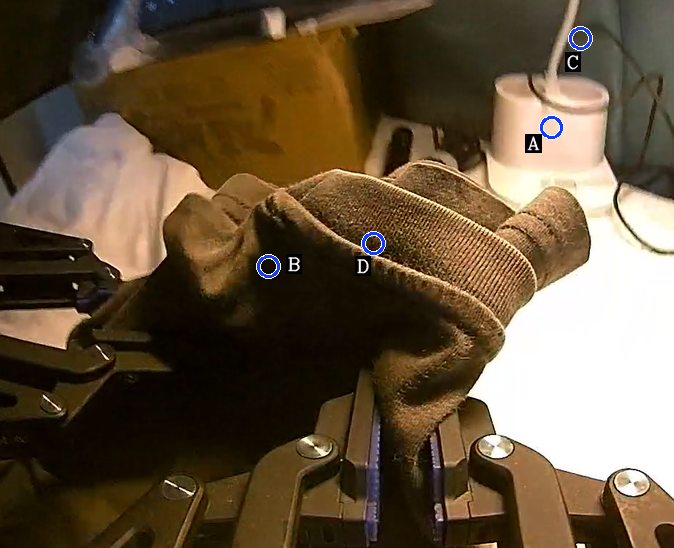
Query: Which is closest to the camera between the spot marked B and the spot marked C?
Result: The spot marked B
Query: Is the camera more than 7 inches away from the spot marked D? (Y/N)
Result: N
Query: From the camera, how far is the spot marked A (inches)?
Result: 11.0 inches
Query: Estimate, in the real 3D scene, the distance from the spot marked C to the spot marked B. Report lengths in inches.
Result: 11.2 inches
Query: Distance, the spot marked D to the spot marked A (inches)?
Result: 9.8 inches
